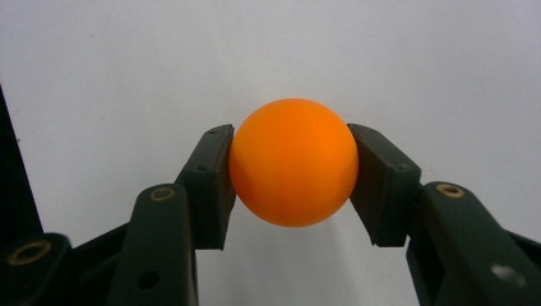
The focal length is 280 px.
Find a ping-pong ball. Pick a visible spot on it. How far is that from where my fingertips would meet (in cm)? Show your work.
Where the fingertips would meet: pixel (291, 174), depth ≈ 11.2 cm
Ping-pong ball: pixel (294, 157), depth ≈ 8.4 cm
Ahead = object depth − fingertip depth = 8.4 − 11.2 = -2.8 cm
Right of the fingertips ≈ -0.2 cm
Down from the fingertips ≈ -0.7 cm
Straight-line distance = √(ahead² + right² + down²) = √((-2.8)² + (-0.2)² + (-0.7)²) = 2.9 cm
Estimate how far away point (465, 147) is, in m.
0.150
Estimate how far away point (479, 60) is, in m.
0.154
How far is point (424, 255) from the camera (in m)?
0.071
